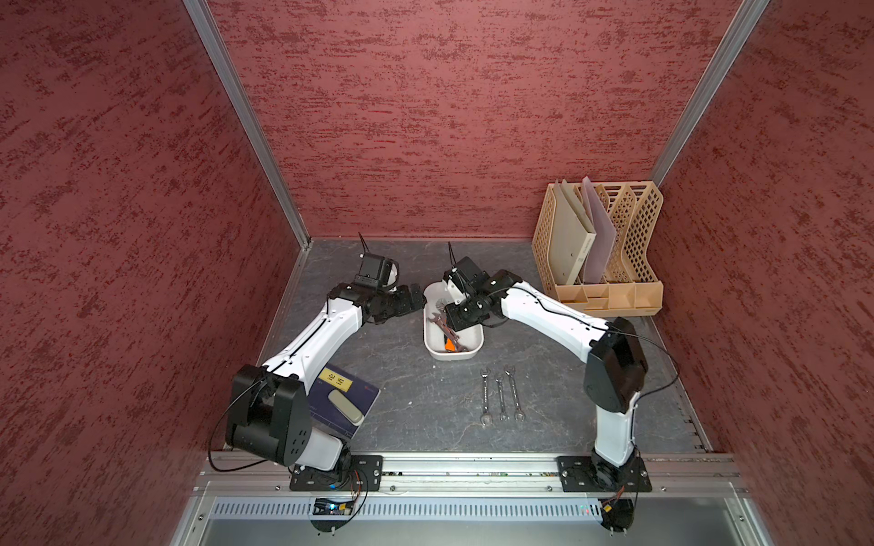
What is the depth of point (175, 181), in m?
0.678
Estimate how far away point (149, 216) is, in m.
0.620
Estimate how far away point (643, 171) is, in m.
1.045
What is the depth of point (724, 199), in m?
0.808
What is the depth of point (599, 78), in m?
0.832
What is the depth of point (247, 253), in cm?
92.4
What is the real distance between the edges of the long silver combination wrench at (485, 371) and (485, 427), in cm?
14.1
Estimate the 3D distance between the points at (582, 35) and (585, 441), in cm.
96.0
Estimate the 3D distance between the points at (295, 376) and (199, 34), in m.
0.809
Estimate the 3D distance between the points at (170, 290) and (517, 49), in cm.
92.2
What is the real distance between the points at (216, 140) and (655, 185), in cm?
122.3
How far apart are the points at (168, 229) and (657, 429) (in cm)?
119.7
